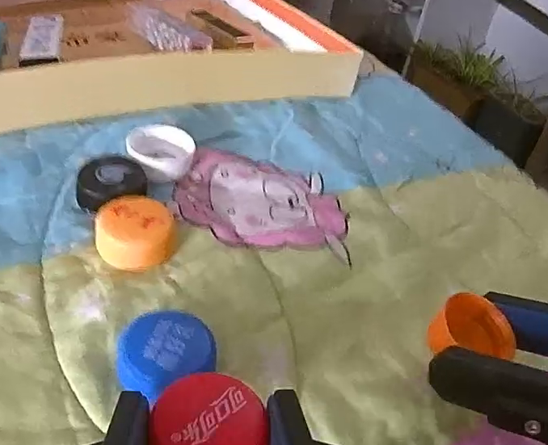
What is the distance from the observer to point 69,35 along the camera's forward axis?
0.320 m

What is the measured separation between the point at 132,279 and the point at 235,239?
0.046m

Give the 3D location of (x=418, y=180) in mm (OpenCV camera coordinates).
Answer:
(80, -24, 268)

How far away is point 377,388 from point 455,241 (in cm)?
10.3

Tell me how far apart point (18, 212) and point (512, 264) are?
230 millimetres

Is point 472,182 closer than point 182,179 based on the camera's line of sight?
No

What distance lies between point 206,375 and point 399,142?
0.728ft

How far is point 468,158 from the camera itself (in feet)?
1.012

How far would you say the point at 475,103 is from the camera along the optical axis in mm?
1314

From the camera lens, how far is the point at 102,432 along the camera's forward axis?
0.125m

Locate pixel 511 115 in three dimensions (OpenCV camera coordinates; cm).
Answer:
(64.8, -30.2, 122.3)

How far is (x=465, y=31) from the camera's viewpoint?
1475mm

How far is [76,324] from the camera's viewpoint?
0.149m

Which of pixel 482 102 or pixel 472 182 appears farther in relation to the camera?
pixel 482 102

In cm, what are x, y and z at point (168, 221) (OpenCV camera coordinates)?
(-3.8, 0.0, 17.9)

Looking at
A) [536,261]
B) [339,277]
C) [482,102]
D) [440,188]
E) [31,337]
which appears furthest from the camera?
[482,102]

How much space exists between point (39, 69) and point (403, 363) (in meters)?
0.204

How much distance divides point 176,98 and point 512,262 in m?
0.197

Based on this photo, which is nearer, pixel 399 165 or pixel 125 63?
pixel 125 63

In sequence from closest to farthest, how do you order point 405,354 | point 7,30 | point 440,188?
point 405,354
point 440,188
point 7,30

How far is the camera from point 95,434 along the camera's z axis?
124mm

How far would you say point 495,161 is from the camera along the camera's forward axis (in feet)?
1.038

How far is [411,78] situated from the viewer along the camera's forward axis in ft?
4.820
